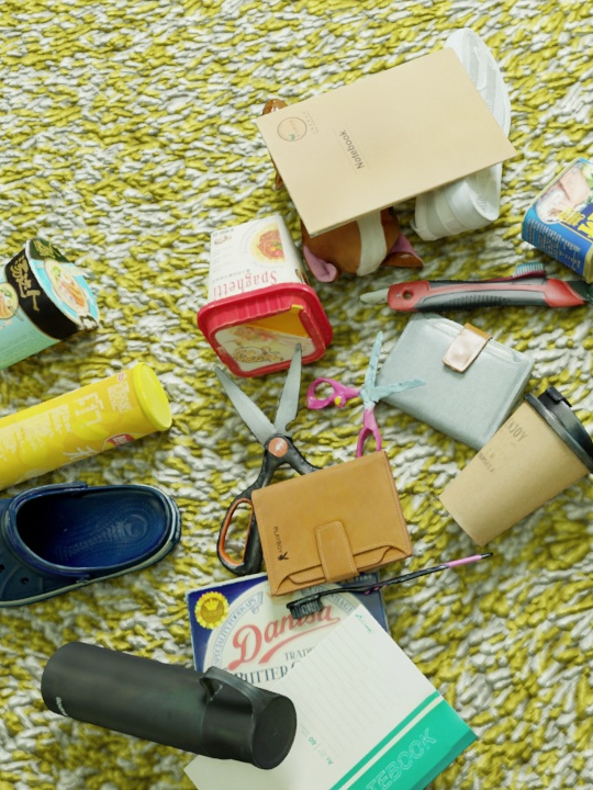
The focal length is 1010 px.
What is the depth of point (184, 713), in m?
0.829
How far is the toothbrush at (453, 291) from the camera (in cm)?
100.0
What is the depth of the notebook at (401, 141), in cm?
94.5
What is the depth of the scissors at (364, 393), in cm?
96.2
